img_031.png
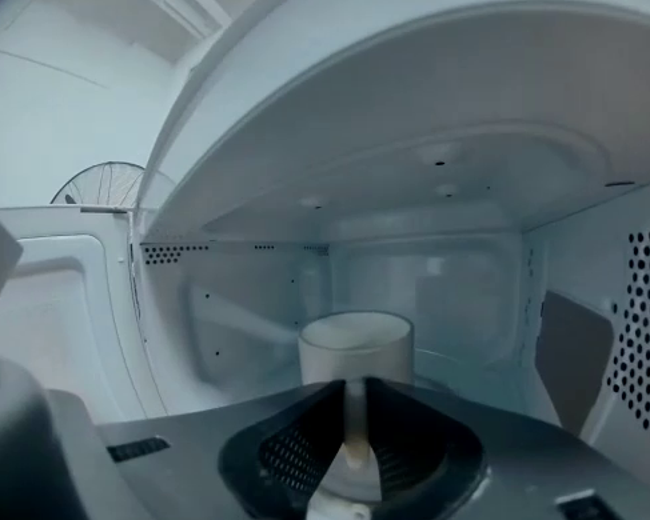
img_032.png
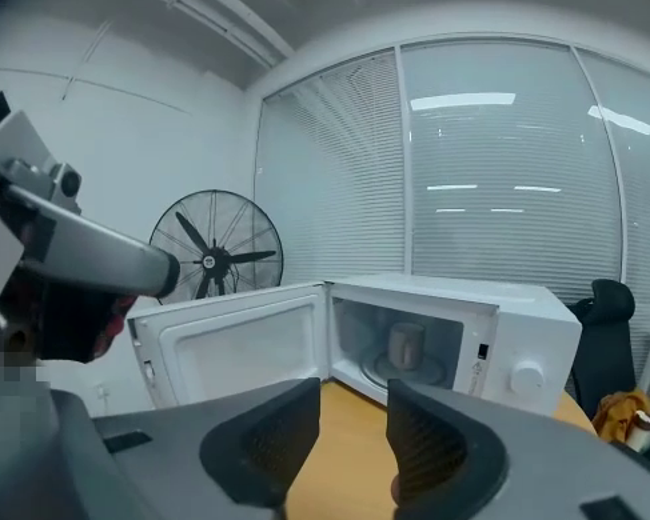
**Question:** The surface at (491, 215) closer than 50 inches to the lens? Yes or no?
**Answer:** yes

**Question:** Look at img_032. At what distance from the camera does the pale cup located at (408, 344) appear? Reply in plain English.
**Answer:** The range from the camera to the pale cup located at (408, 344) is 15.0 inches.

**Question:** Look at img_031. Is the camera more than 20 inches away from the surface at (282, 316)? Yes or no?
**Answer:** no

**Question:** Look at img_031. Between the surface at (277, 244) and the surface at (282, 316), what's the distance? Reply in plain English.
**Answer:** The distance from the surface at (277, 244) to the surface at (282, 316) is 3.8 inches.

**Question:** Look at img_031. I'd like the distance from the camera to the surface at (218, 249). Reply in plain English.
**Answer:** The distance from the camera to the surface at (218, 249) comes out to 7.8 inches.

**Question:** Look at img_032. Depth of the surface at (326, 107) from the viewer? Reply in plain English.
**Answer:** The z-distance from the camera to the surface at (326, 107) is 45.8 inches.

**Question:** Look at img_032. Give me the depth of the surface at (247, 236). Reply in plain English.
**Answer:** Along the camera's viewing axis, the surface at (247, 236) is 43.1 inches out.

